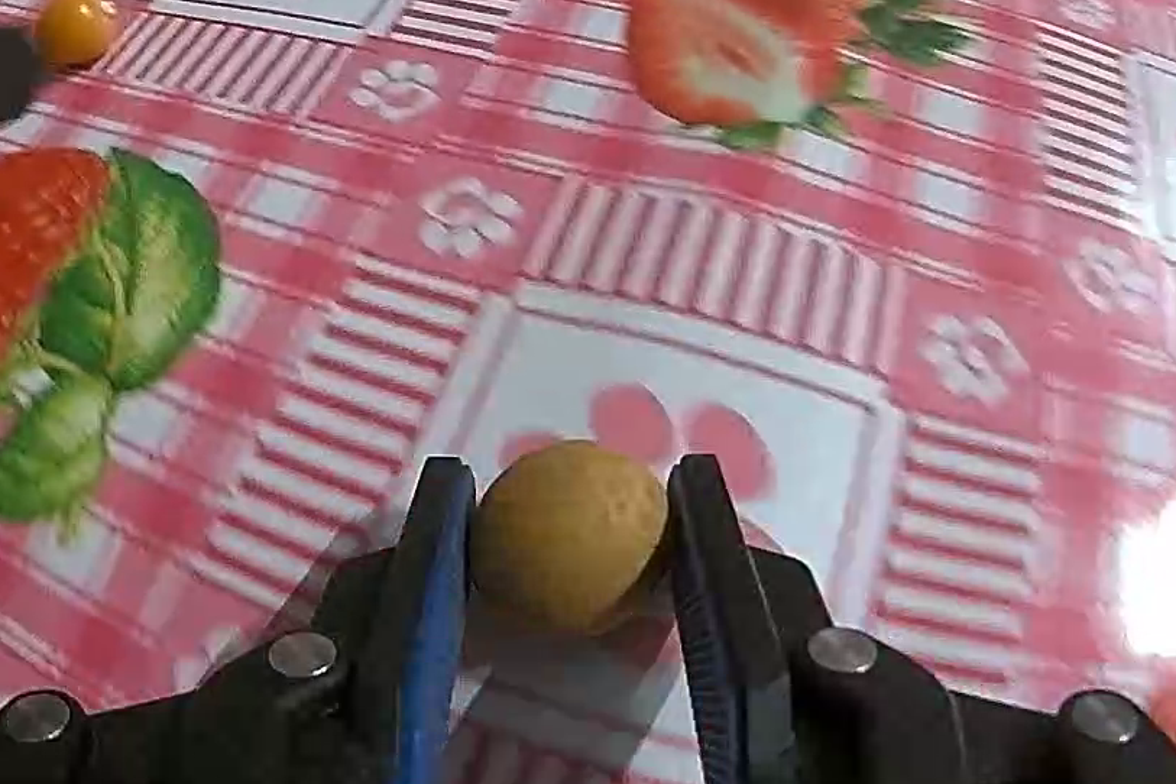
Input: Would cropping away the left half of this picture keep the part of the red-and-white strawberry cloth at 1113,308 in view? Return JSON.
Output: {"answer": "yes"}
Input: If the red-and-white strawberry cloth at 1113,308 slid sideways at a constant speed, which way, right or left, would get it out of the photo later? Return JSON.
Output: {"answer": "left"}
